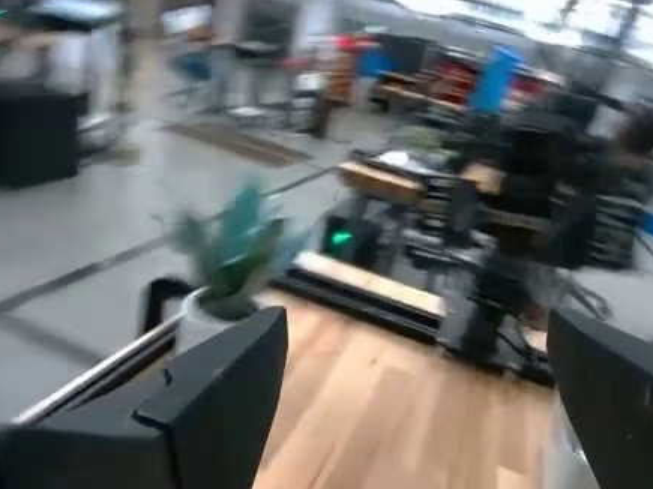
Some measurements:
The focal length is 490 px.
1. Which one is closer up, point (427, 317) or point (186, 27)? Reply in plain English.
That would be point (427, 317).
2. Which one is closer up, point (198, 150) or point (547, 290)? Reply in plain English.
That would be point (547, 290).
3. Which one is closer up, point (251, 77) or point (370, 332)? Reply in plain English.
That would be point (370, 332).
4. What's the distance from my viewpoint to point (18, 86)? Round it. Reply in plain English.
The depth is 311 cm.
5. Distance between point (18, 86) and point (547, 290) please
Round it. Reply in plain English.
Just about 341 cm.
